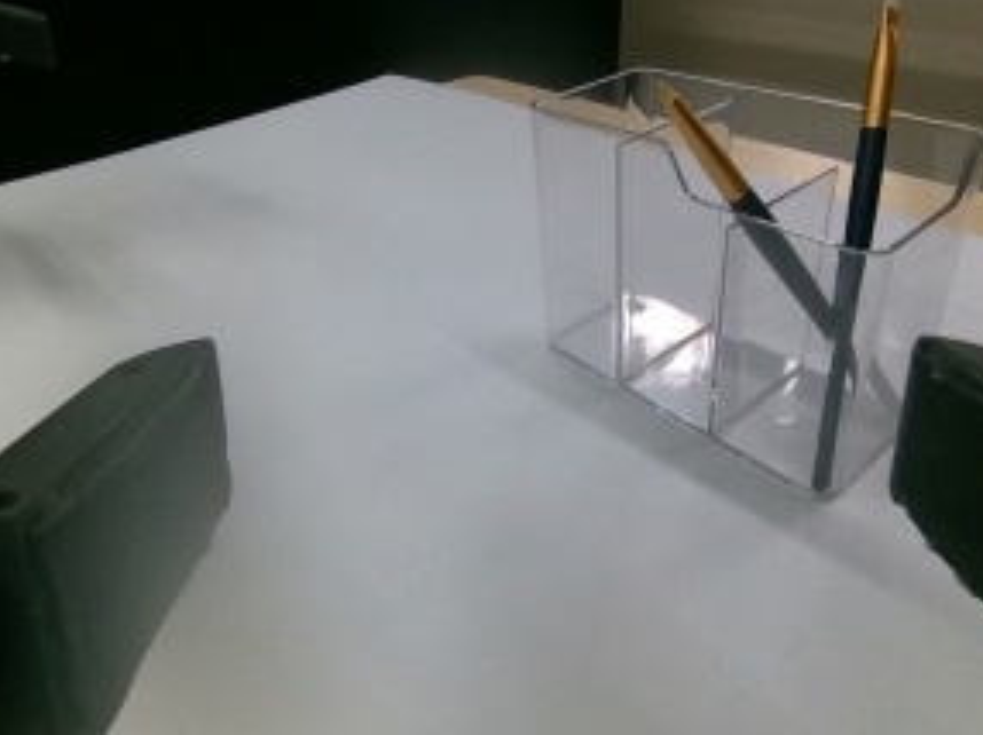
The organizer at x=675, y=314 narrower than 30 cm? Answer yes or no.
yes
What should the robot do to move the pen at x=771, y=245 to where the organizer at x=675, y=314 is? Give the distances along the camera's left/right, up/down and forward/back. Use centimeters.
left: 1.6, down: 1.8, forward: 4.1
